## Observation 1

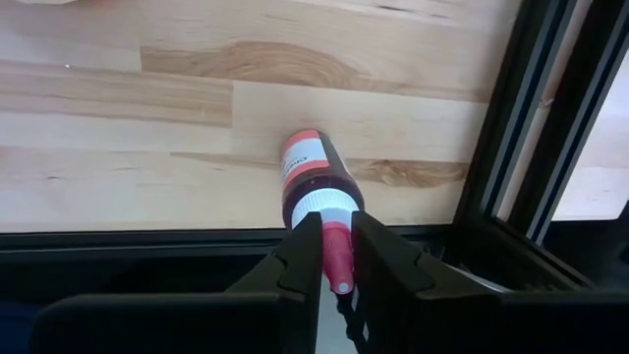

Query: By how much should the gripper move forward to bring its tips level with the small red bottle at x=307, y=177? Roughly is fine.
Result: 30 mm
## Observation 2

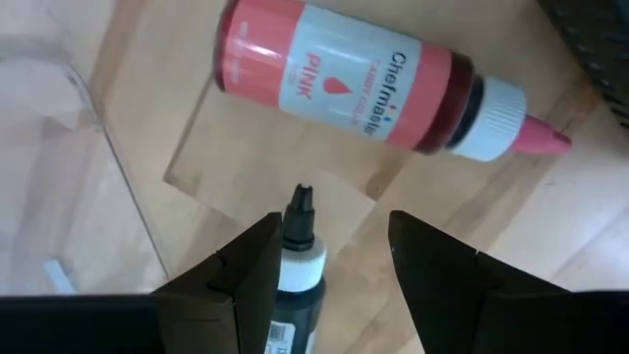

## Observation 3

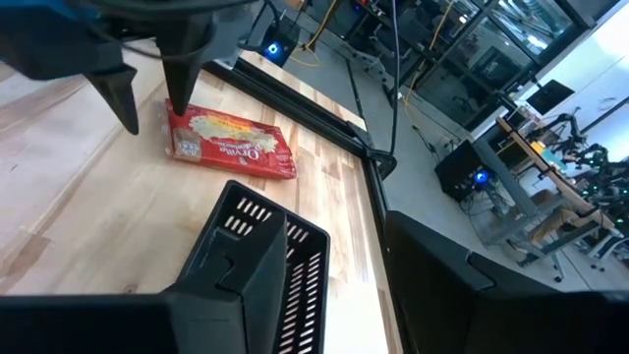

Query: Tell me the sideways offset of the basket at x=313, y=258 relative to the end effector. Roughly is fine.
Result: left 11 mm
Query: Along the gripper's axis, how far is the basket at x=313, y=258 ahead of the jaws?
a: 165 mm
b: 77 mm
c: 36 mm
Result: a: 165 mm
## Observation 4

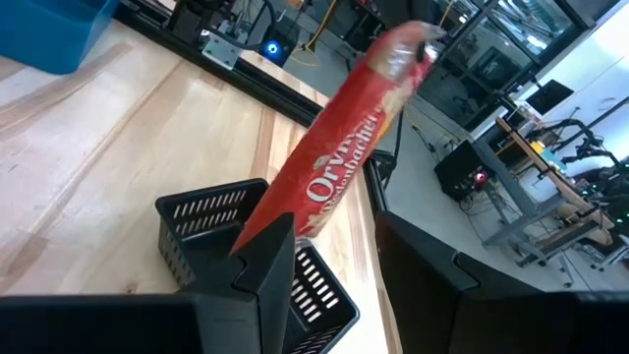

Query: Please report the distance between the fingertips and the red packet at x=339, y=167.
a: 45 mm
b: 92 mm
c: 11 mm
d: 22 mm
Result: a: 45 mm
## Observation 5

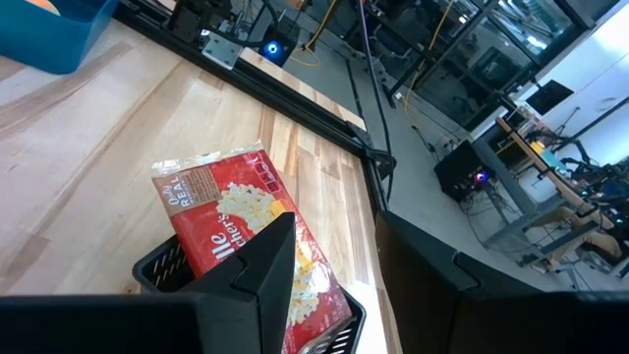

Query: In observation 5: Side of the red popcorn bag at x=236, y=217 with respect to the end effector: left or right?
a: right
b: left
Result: b: left
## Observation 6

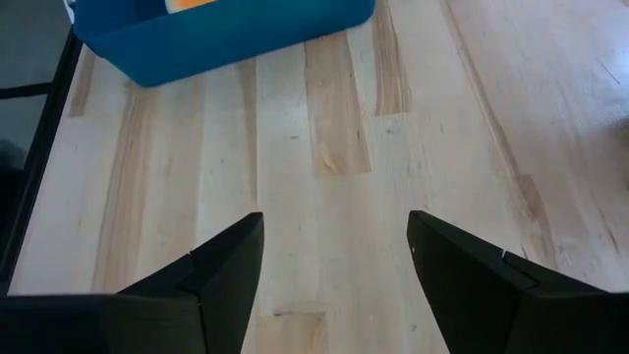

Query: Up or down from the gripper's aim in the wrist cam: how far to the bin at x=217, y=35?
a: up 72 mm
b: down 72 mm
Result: a: up 72 mm
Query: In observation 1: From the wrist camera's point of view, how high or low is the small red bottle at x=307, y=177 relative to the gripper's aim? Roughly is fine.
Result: up 8 mm
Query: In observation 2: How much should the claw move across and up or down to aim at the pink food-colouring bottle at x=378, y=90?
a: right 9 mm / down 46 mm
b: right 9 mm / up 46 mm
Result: b: right 9 mm / up 46 mm
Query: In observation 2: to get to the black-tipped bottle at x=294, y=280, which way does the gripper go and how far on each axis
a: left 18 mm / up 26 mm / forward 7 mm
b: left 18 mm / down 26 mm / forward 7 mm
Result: b: left 18 mm / down 26 mm / forward 7 mm
